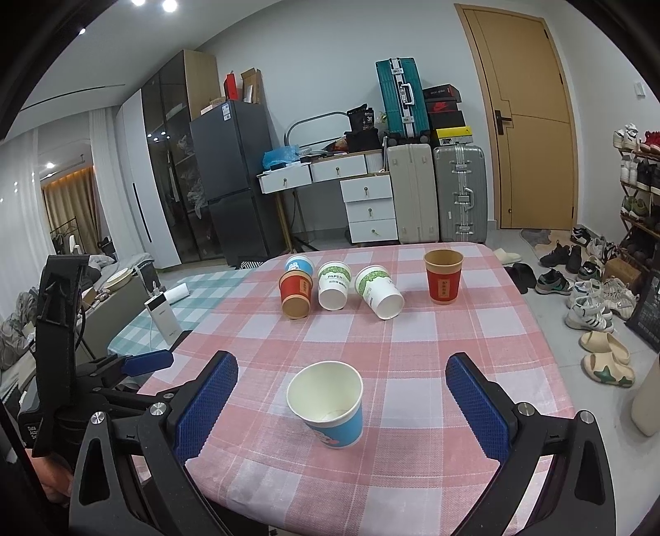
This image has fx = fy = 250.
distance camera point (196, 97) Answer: 5.2 feet
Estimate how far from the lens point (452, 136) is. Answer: 4.6 feet
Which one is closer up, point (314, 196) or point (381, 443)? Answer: point (381, 443)
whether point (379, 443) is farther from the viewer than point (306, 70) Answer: nope
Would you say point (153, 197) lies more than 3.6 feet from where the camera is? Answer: yep
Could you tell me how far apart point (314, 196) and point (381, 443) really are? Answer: 7.4 feet
